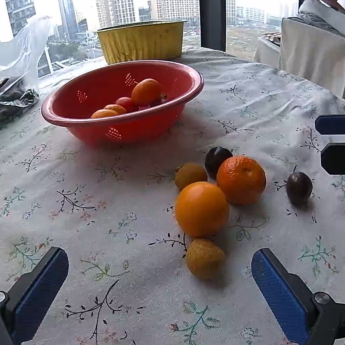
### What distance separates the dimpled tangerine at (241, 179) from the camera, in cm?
Measured from the camera, the dimpled tangerine at (241, 179) is 16 cm away.

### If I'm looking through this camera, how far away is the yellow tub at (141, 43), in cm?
The estimated depth of the yellow tub at (141, 43) from the camera is 44 cm.

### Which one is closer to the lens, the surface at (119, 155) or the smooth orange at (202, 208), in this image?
Between the surface at (119, 155) and the smooth orange at (202, 208), the one closer to the camera is the smooth orange at (202, 208).

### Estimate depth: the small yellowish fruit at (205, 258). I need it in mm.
Along the camera's viewing axis, the small yellowish fruit at (205, 258) is 128 mm out.

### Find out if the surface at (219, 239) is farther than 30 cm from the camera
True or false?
False

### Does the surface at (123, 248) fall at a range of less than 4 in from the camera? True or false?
False

